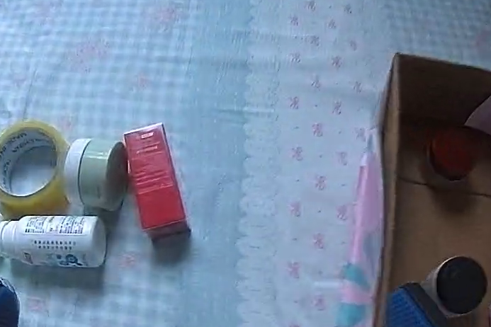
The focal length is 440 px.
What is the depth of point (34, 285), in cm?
40.8
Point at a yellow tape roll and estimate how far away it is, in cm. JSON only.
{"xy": [27, 168], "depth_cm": 46.3}
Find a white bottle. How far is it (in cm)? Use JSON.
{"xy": [57, 241], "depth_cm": 38.1}
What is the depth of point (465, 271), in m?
0.330
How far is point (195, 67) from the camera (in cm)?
49.4
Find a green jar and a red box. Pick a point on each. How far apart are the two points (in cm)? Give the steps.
Green jar: pixel (96, 171), depth: about 39.0 cm
Red box: pixel (156, 185), depth: about 40.4 cm
Offset across the image: about 5.6 cm
Depth offset = 40.4 - 39.0 = 1.4 cm
Total distance = sqrt(offset across the image^2 + depth offset^2) = sqrt(5.6^2 + 1.4^2) = 5.8 cm
